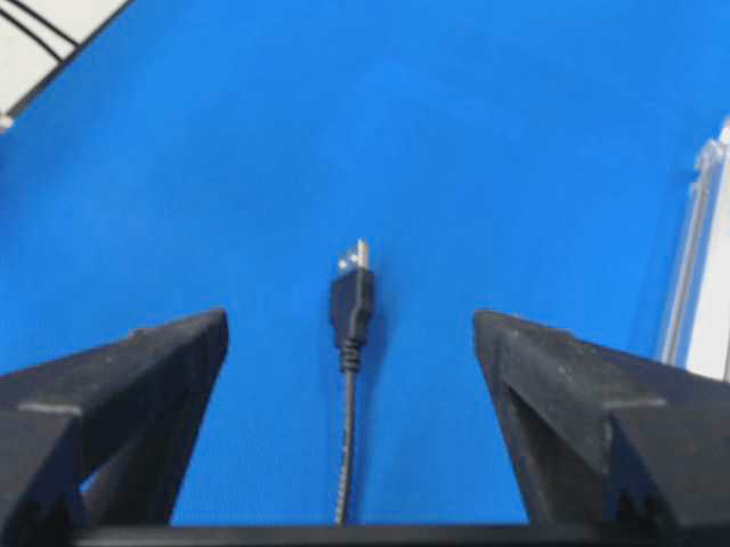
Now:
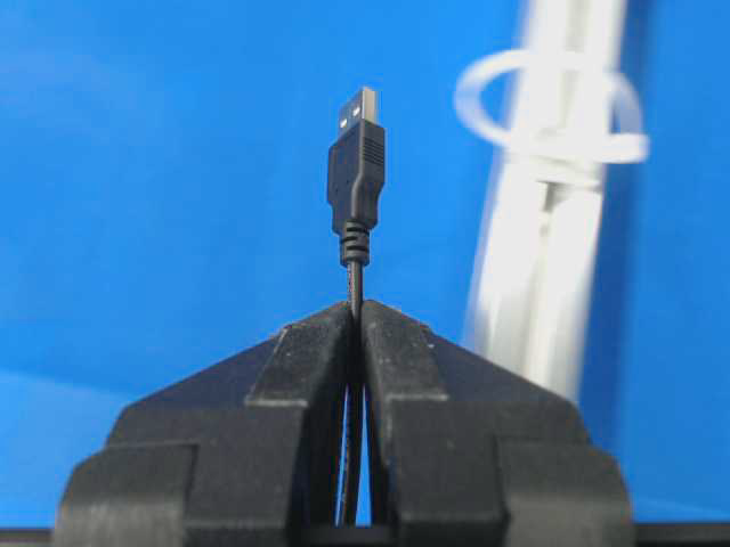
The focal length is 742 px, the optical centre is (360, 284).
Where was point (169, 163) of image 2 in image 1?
[262, 378]
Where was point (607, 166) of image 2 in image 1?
out of view
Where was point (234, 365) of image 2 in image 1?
on the gripper
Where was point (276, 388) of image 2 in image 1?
on the gripper
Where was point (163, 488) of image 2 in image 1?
on the gripper
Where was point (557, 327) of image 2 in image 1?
out of view
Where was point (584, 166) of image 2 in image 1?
out of view
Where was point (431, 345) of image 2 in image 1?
on the gripper
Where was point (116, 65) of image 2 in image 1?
[230, 249]
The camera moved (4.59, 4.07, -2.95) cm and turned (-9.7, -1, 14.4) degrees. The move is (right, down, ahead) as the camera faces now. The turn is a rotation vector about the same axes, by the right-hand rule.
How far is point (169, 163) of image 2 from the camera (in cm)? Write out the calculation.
Same point in image 1: (262, 378)
Lens distortion: small
Corrected for the turn = (262, 378) rotated by (9.7, 1, -14.4) degrees = (286, 273)
Parallax in x = 286 - 169 = 117 px
Pixels from centre = 286 - 360 = -74 px
Depth = (focal length * move right - pixels from centre * move ahead) / parallax = (742 * 4.59 - (-74) * (-2.95)) / 117 = (3405.78 - 218.3) / 117 = 3187.48 / 117 = 27.2 cm
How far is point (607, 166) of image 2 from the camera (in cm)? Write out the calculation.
Same point in image 1: out of view, so can't triangulate
Estimated depth ≈ 27.4 cm
